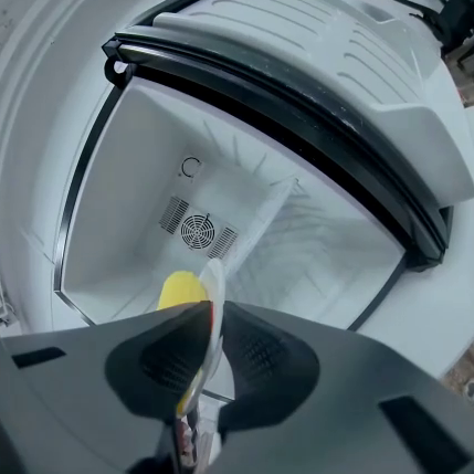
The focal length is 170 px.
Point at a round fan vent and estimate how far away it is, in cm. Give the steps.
Position in the image: (196, 230)
Endpoints: (180, 232), (213, 232)
Apparent size = 213 - 180 = 33 px
Real size ≈ 8.0 cm
Distance = focal length · real size / apparent size = 170 · 8.0 / 33 = 41.2 cm
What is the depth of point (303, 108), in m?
0.104
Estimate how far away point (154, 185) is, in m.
0.348
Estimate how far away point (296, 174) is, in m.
0.174
